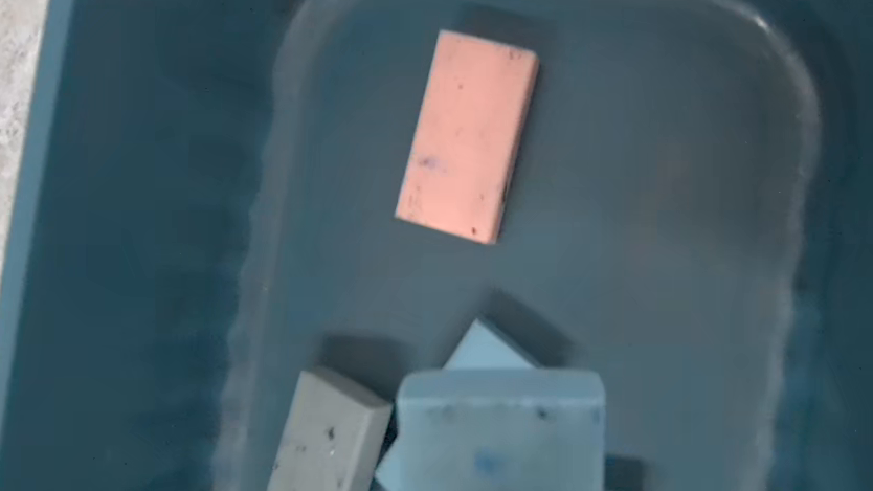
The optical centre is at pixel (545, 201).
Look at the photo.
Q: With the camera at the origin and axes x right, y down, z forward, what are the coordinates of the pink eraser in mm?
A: (-7, -28, 169)
